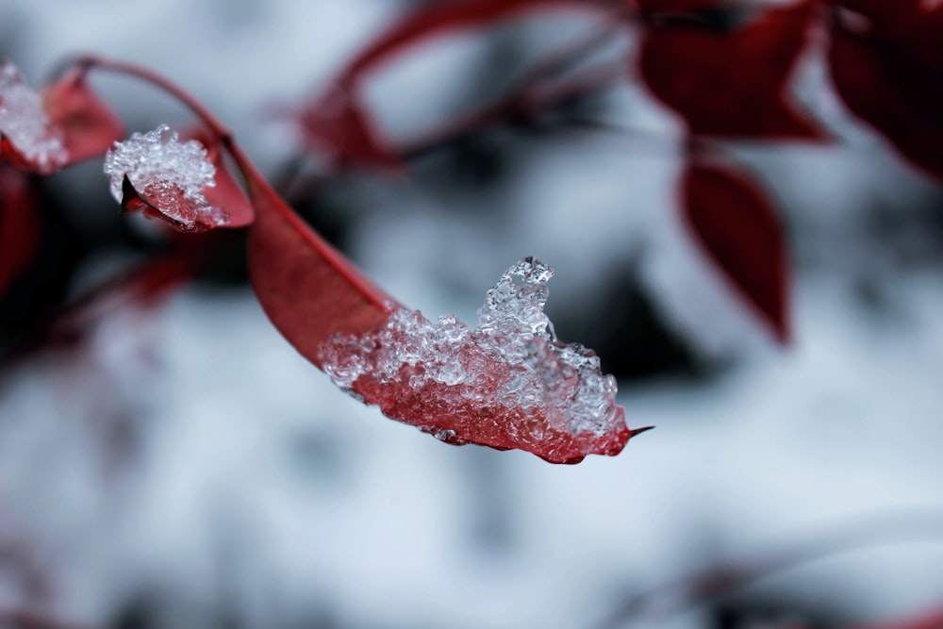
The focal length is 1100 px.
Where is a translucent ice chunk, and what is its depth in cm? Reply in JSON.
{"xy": [487, 373], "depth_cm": 8.6}
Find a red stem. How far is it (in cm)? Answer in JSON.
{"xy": [192, 106], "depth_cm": 10.1}
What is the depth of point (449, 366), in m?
0.087
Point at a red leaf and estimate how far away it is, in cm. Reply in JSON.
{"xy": [362, 314], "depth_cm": 9.2}
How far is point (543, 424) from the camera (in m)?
0.083
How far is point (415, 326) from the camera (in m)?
0.091
